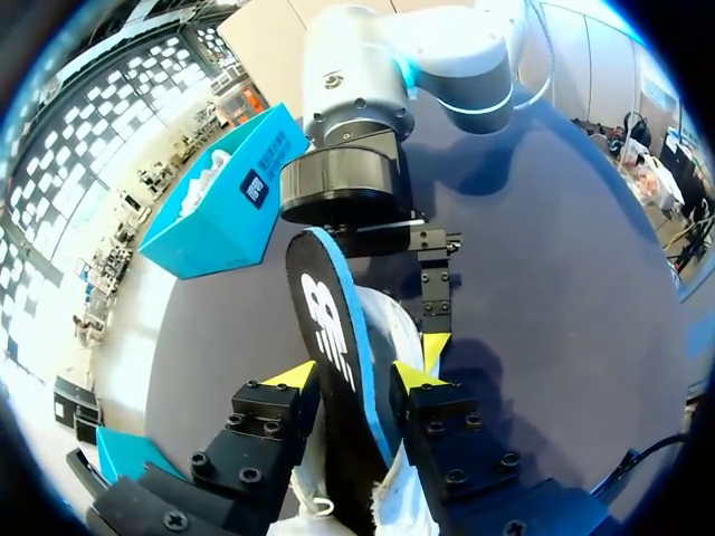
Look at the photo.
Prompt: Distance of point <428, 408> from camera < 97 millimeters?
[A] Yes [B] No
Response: [A] Yes

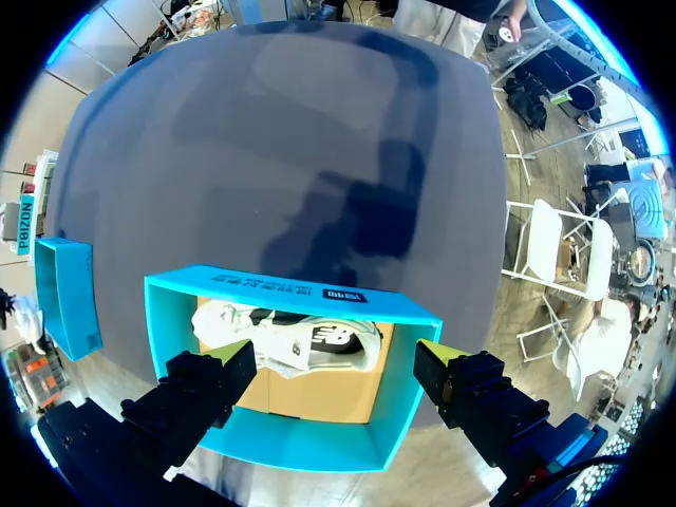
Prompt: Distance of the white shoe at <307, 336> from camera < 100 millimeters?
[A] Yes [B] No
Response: [B] No

